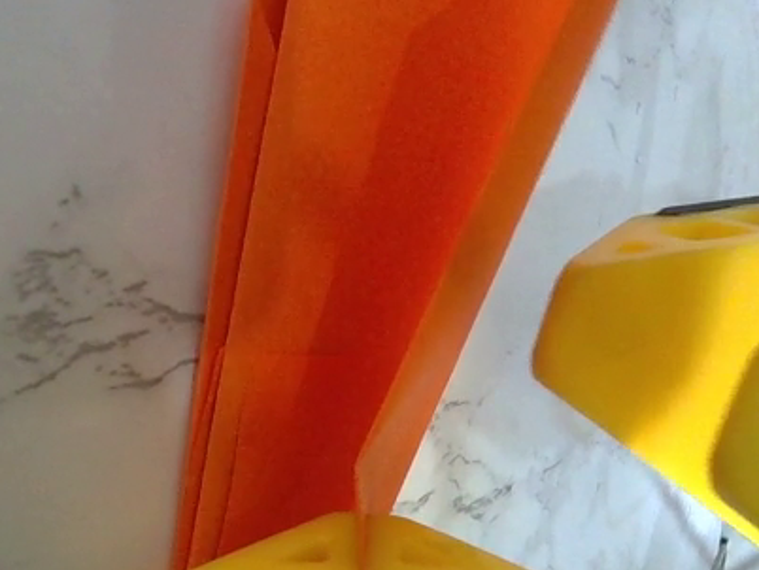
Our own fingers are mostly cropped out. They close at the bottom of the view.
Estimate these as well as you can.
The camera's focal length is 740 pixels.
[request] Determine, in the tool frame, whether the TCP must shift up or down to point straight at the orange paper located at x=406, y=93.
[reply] up
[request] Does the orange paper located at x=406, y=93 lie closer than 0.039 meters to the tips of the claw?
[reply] no
